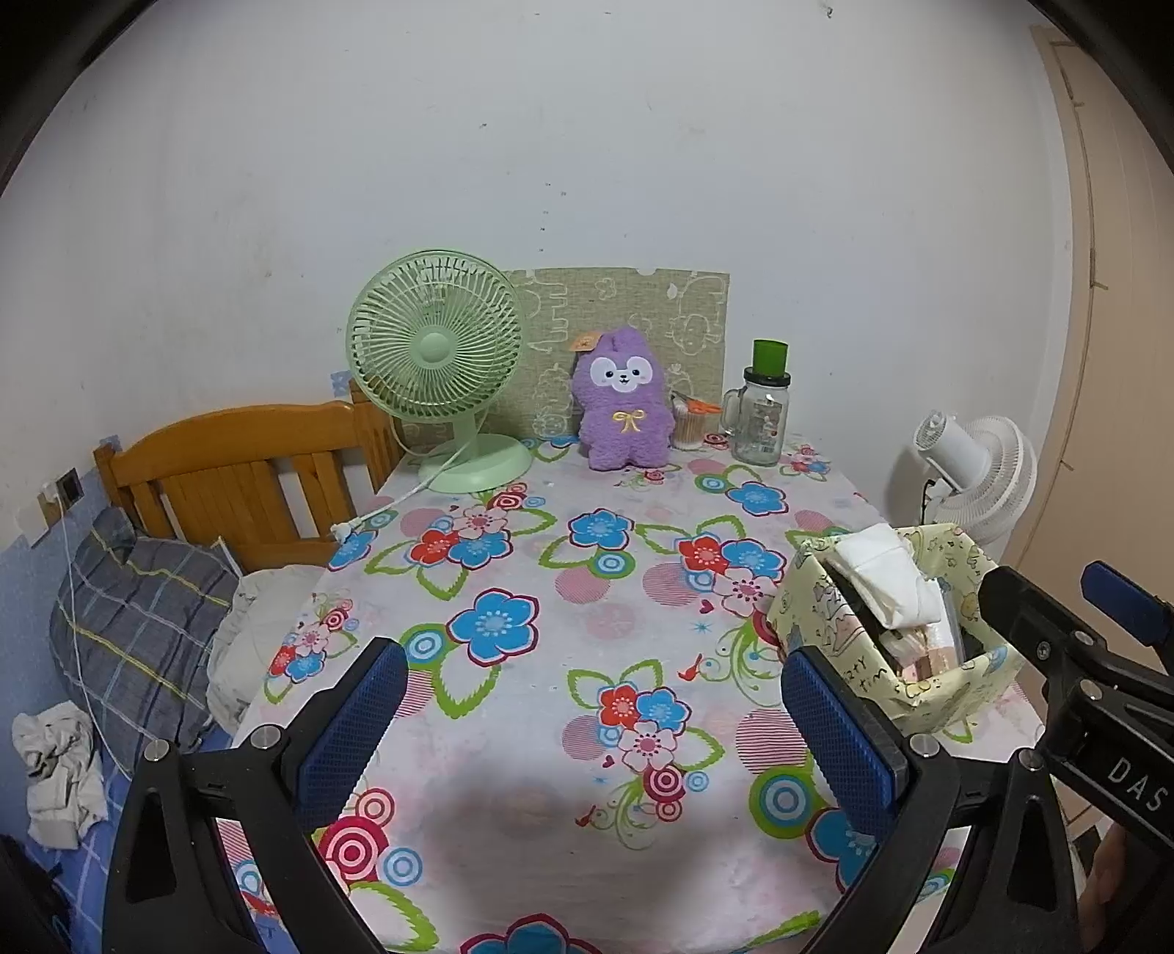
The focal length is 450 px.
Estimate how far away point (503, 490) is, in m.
0.603
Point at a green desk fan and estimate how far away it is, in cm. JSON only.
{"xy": [434, 329], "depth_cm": 45.0}
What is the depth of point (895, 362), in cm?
71.8
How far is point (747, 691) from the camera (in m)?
0.320
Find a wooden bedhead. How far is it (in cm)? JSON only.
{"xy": [213, 468], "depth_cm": 68.9}
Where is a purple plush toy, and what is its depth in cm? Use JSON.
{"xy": [617, 382], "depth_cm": 62.7}
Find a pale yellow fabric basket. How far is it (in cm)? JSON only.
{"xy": [808, 614], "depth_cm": 29.7}
